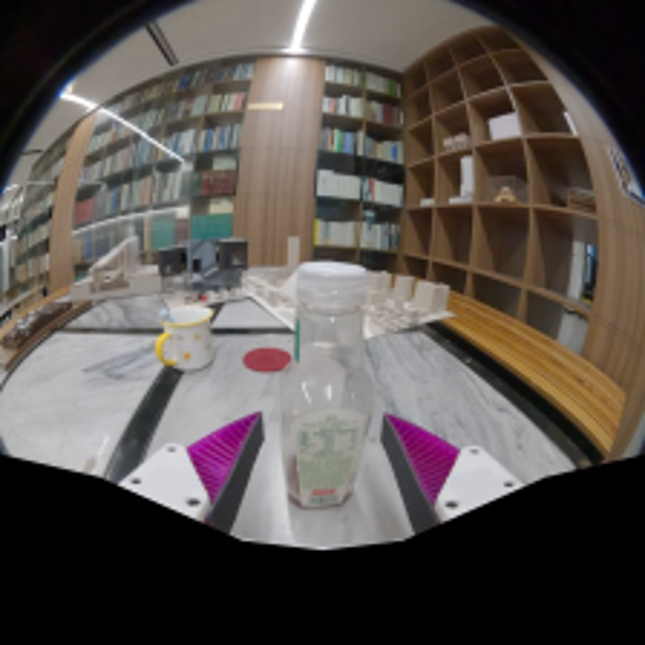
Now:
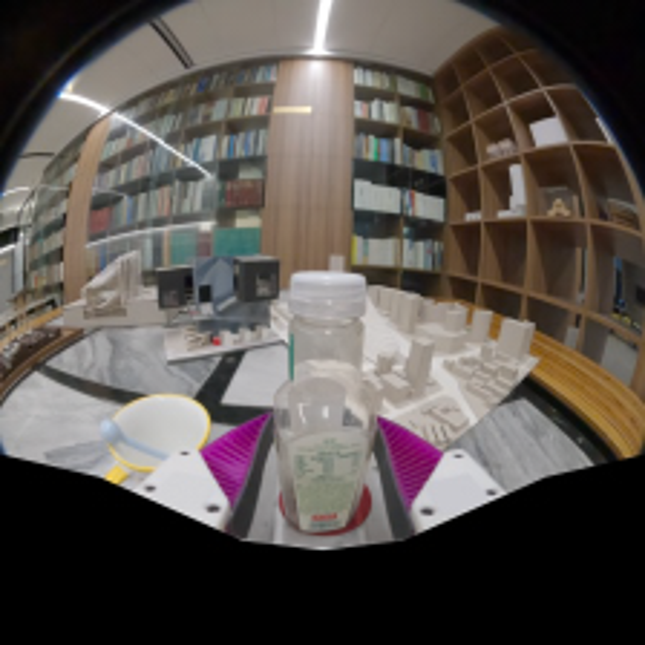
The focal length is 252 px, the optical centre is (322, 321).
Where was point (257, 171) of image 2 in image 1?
[231, 162]
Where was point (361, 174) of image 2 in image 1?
[324, 164]
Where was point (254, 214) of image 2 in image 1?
[227, 201]
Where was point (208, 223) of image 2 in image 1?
[185, 209]
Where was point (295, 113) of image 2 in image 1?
[267, 109]
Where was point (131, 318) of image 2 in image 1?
[133, 288]
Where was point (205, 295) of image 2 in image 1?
[196, 266]
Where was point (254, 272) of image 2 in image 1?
[230, 249]
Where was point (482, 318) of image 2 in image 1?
[402, 282]
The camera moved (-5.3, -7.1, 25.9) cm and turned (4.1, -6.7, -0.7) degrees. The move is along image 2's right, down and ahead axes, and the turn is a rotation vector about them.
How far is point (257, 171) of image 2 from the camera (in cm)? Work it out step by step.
Same point in image 1: (231, 162)
Lens distortion: too large to triangulate
Depth ≈ 206.8 cm
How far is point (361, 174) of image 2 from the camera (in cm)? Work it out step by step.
Same point in image 1: (324, 164)
Lens distortion: too large to triangulate
Depth ≈ 219.6 cm
